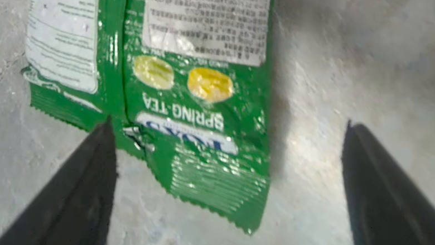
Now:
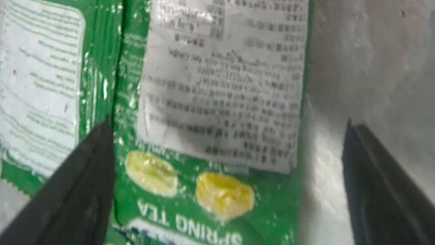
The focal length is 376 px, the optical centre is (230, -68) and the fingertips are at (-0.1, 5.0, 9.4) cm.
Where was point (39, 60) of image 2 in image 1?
out of view
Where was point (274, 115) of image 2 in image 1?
[247, 21]
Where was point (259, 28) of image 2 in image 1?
out of view
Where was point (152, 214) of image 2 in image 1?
[154, 105]
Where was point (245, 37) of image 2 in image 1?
out of view
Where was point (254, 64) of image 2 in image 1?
out of view
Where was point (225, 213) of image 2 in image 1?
[210, 98]
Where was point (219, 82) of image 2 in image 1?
out of view
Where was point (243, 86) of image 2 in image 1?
out of view
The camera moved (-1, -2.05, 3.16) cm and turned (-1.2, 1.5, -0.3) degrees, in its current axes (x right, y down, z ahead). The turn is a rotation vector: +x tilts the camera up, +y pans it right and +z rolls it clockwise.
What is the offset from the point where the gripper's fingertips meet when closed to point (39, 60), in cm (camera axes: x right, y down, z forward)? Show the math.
Match in image 1: out of view, so can't triangulate
Estimated depth ≈ 12.8 cm
Right of the camera ≈ -6.5 cm
Down from the camera ≈ 4.1 cm
From the fingertips = (right, down, depth) - fingertips = (-6.5, 4.1, 12.8) - (-0.1, 5.0, 9.4) = (-6.4, -0.9, 3.4) cm
Would closing now pinch that exact spot? no
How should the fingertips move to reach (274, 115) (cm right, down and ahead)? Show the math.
Match in image 1: (247, 21)
Lens distortion: small
With the camera's turn undone = (247, 21) rotated by (1.2, -1.5, 0.3) degrees = (237, 13)
Parallax in y = 13 - 115 = -102 px
Pixels from centre = 13 - (-68) = 81 px
Depth = (focal length * move down - pixels from centre * move ahead) / parallax = (376 * (-2.05) - 81 * 3.16) / (-102) = (-770.8 - 255.96) / (-102) = -1026.76 / (-102) = 10.1 cm
Right of the camera ≈ 1.2 cm
Down from the camera ≈ 4.6 cm
From the fingertips = (right, down, depth) - fingertips = (1.2, 4.6, 10.1) - (-0.1, 5.0, 9.4) = (1.3, -0.4, 0.7) cm
Would closing now pinch that exact spot? maybe
